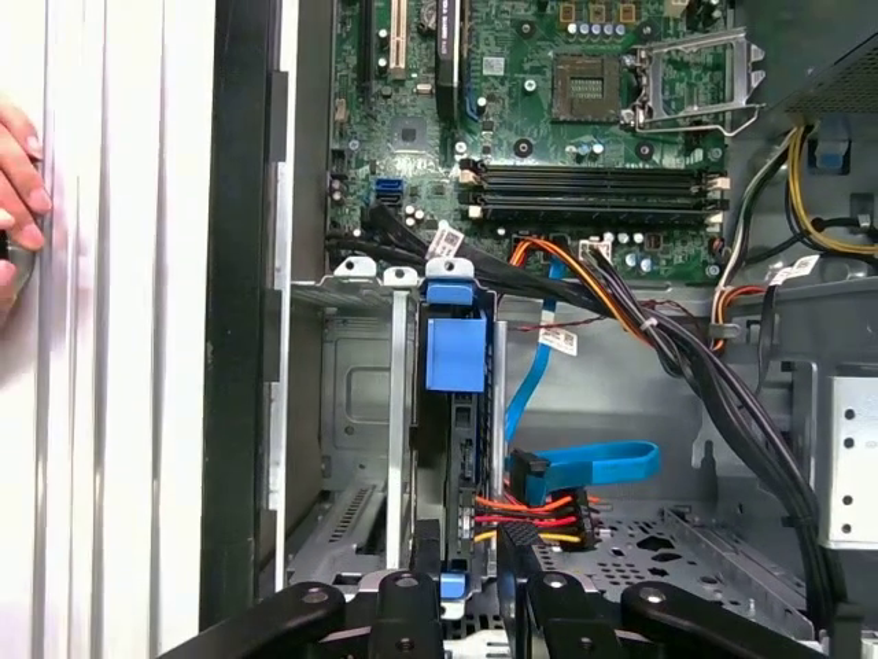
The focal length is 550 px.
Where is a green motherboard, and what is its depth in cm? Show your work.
Pixel: (546, 89)
Opposite edges: (332, 135), (725, 142)
Apparent size = sqrt((725 - 332)^2 + (142 - 135)^2) = 393 px
Real size ≈ 24.6 cm
Depth = focal length * real size / apparent size = 550 * 24.6 / 393 = 34.4 cm
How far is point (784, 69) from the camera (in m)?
0.291
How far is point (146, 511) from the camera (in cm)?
36.4
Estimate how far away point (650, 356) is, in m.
0.356
